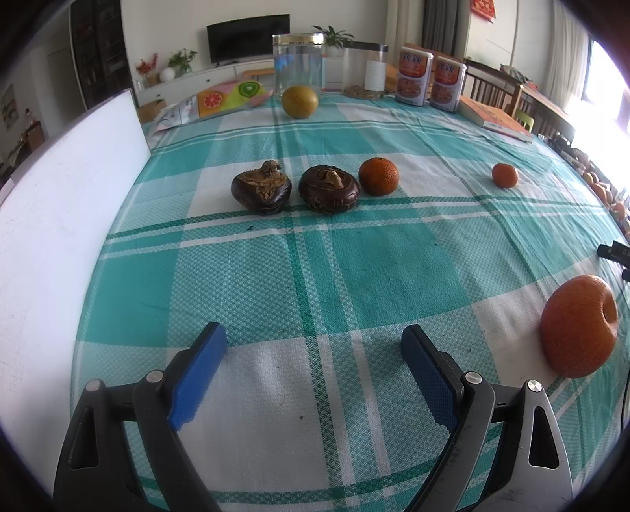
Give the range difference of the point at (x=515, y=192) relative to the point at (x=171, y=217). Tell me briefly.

3.5 cm.

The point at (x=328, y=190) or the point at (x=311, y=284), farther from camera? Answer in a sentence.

The point at (x=328, y=190) sits farther back.

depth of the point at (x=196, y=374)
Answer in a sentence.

I'd estimate 7.6 cm.

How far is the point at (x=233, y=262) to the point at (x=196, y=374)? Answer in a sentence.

My estimate is 7.8 cm.

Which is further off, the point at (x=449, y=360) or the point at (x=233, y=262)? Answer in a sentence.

That's the point at (x=233, y=262).

